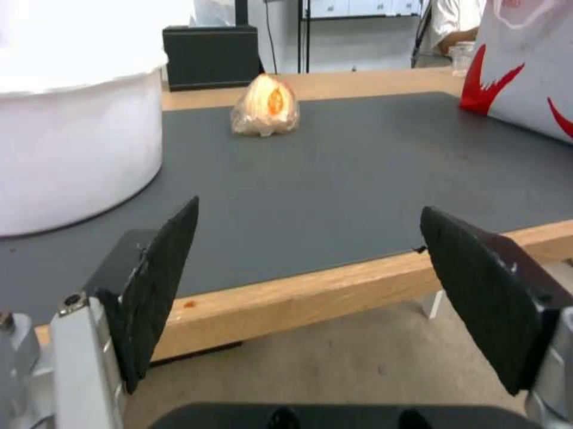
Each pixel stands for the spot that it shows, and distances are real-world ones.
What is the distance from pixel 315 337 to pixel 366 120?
84.7 cm

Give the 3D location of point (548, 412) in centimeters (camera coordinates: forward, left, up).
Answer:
(7.3, -6.7, -3.8)

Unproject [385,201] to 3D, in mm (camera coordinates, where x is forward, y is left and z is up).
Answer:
(303, -105, 11)

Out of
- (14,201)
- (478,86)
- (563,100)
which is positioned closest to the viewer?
(14,201)

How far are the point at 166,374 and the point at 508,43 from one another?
3.915 feet

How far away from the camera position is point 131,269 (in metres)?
0.087

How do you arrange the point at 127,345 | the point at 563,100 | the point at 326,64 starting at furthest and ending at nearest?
the point at 326,64 → the point at 563,100 → the point at 127,345

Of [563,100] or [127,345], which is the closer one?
[127,345]

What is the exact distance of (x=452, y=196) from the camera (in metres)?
0.309

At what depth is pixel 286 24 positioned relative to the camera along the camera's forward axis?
9.257 ft

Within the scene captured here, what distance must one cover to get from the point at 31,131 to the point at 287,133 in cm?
30.4

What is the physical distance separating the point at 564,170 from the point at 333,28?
295.2cm

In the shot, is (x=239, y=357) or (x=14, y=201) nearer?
(x=14, y=201)

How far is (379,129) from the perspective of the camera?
46.2 cm

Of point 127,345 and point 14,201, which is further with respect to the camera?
point 14,201

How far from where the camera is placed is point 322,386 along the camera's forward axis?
3.395 ft

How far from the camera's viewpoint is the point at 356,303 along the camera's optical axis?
231 millimetres

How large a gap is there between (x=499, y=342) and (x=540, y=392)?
0.013 m

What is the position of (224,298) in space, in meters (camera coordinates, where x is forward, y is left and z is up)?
(0.210, 0.044, -0.045)

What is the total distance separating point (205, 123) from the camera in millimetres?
478

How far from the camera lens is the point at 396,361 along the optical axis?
43.44 inches

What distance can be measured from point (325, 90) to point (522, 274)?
629 mm

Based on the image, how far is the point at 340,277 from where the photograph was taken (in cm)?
22.6
